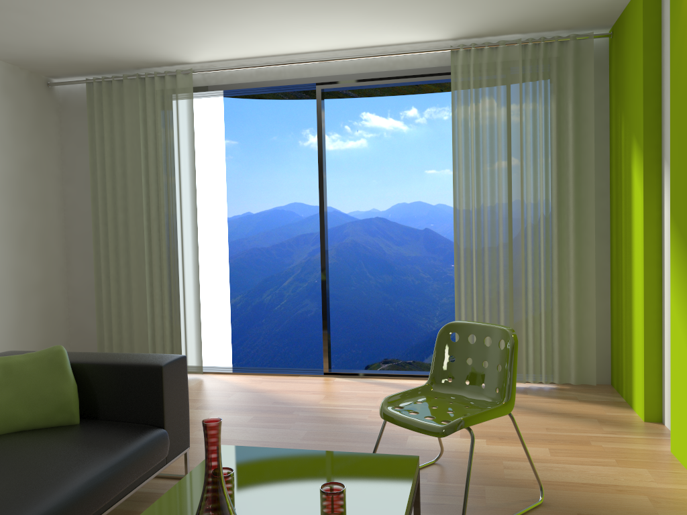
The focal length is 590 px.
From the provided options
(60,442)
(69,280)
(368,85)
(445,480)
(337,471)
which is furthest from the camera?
(69,280)

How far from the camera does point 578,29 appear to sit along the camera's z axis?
4.32 metres

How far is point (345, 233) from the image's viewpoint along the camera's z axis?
11.1 metres

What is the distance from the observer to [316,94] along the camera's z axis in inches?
194

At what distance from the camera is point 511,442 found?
3334 mm

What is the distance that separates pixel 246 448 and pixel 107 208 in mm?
3458

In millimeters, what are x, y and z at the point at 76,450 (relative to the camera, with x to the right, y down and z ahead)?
(-1051, 761, 2338)

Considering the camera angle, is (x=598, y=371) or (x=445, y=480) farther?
(x=598, y=371)

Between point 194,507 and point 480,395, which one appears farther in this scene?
point 480,395

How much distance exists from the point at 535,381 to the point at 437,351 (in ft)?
6.28

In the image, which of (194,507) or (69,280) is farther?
(69,280)

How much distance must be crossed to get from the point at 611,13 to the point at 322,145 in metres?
2.30

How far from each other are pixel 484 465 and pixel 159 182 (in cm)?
350

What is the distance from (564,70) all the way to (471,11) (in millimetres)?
940

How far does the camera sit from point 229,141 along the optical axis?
35.2 ft

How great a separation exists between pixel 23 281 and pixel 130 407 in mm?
2788

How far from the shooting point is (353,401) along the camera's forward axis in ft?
13.9

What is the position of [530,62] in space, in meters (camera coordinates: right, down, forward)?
(1.38, -1.44, 4.38)

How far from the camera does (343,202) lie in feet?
36.4

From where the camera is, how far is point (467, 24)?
4.16 metres

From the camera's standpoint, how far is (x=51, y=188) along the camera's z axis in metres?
5.29

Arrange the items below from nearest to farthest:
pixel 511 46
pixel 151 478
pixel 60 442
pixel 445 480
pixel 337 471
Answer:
pixel 337 471
pixel 60 442
pixel 151 478
pixel 445 480
pixel 511 46

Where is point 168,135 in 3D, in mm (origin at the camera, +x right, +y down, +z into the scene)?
(-1482, -1029, 5026)
